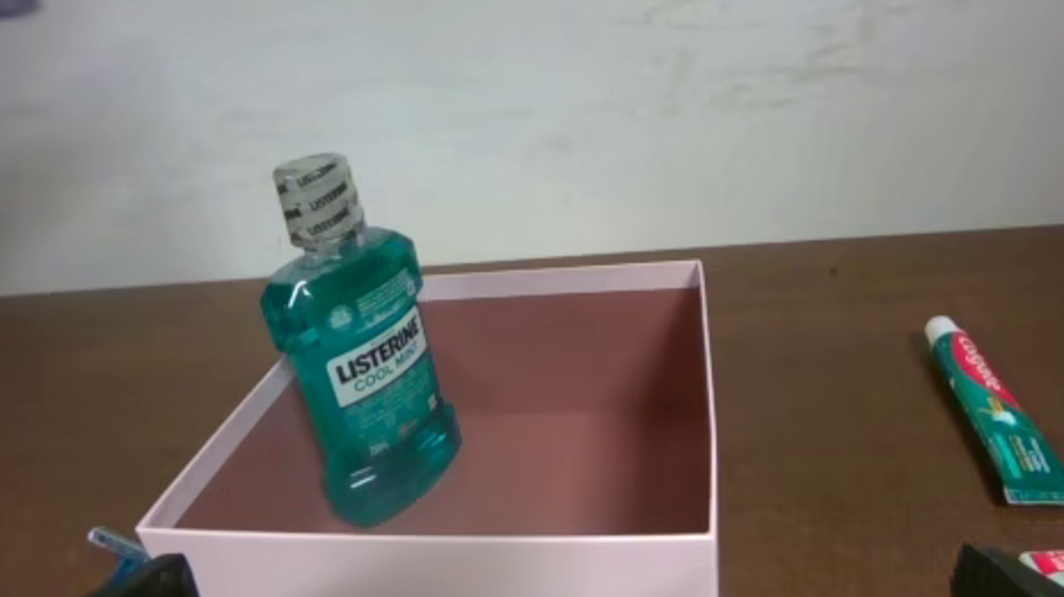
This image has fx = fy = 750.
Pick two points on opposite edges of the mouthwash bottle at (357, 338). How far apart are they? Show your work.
True size ≈ 17.4 cm
Opposite edges: (299, 161), (412, 502)
Size in the image = sqrt((412 - 299)^2 + (502 - 161)^2) = 359 px
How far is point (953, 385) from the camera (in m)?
0.390
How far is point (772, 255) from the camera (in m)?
0.592
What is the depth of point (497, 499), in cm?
37.9
